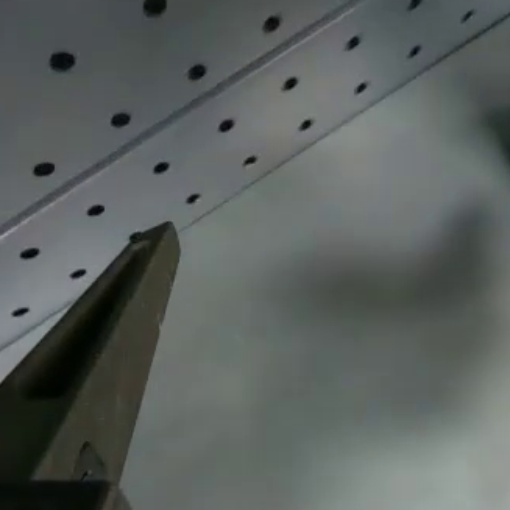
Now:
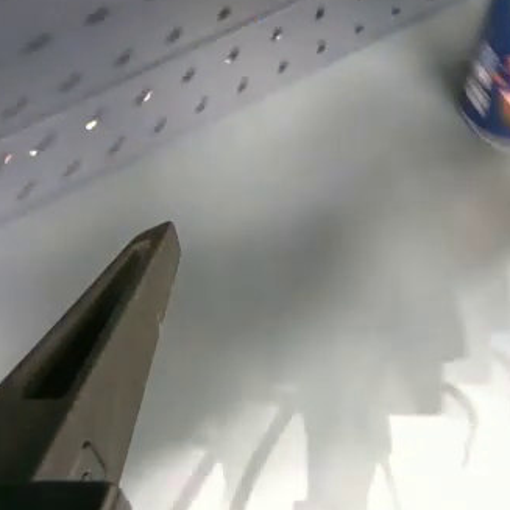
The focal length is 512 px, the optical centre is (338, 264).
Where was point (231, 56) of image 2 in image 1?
[224, 129]
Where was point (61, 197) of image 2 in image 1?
[25, 333]
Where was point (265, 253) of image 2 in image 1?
[300, 411]
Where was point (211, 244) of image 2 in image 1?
[222, 398]
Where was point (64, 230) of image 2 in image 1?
hidden
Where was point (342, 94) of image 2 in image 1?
[395, 150]
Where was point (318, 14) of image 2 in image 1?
[352, 43]
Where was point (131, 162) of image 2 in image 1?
hidden
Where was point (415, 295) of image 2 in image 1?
out of view
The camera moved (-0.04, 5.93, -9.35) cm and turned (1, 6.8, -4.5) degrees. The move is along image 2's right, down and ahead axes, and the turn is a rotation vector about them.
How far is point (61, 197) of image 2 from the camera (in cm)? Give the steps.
In image 1: (25, 333)
Lens distortion: small
Corrected for the turn = (25, 333) rotated by (-1, -6.8, 4.5) degrees = (-72, 319)
Disparity in x = -72 − 61 = -133 px
Pixels from centre = -72 − 338 = -410 px
Depth = (focal length × move right − pixels from centre × move ahead) / disparity = (512 × (-0.04) − (-410) × (-9.35)) / (-133) = (-20.48 − 3833.5) / (-133) = -3853.98 / (-133) = 29.0 cm
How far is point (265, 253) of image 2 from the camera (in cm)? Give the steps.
In image 1: (300, 411)
Lens distortion: small
Corrected for the turn = (300, 411) rotated by (-1, -6.8, 4.5) degrees = (226, 417)
Disparity in y = 417 − 253 = 164 px
Pixels from centre = 417 − 264 = 153 px
Depth = (focal length × move down − pixels from centre × move ahead) / disparity = (512 × 5.93 − 153 × (-9.35)) / 164 = (3036.16 − (-1430.55)) / 164 = 4466.71 / 164 = 27.2 cm
